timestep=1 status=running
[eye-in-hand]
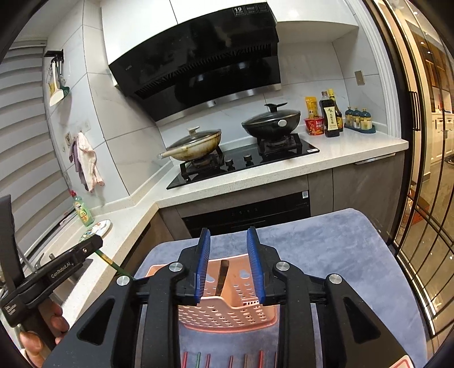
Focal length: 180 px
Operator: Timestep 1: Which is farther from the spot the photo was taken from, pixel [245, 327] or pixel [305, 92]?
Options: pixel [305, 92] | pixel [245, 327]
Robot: pixel [305, 92]
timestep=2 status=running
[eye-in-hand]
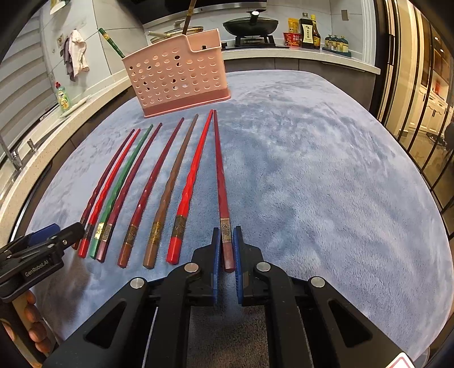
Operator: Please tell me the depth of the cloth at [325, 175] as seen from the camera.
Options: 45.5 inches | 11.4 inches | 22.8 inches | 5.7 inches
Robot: 5.7 inches
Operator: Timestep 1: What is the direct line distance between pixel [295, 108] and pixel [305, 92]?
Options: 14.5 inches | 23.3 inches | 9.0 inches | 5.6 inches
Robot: 5.6 inches
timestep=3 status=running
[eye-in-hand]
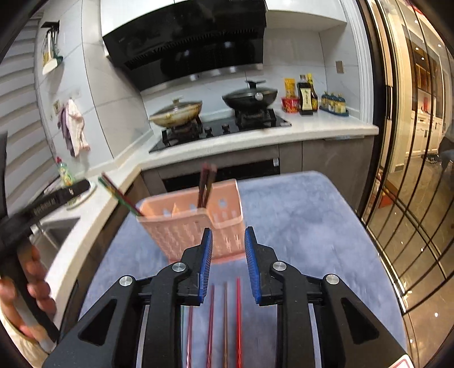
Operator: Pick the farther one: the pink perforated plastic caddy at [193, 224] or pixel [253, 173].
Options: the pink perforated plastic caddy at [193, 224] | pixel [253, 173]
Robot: pixel [253, 173]
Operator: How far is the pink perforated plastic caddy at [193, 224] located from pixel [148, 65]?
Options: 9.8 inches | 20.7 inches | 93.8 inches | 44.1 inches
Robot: 44.1 inches
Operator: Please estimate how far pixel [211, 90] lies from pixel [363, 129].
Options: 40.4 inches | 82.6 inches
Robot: 40.4 inches
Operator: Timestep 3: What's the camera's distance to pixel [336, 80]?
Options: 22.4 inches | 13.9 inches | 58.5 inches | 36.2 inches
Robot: 36.2 inches
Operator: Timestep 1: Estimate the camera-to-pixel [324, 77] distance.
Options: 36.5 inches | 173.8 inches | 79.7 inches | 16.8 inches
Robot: 36.5 inches
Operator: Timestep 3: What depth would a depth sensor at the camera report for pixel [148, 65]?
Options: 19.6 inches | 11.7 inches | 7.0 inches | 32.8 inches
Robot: 32.8 inches
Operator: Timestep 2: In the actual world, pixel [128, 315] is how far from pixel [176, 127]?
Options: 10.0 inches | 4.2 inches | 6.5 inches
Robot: 10.0 inches
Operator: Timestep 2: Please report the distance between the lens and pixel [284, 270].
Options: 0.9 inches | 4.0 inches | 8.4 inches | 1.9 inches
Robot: 4.0 inches
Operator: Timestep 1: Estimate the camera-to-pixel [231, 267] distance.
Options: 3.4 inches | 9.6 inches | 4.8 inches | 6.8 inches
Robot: 9.6 inches
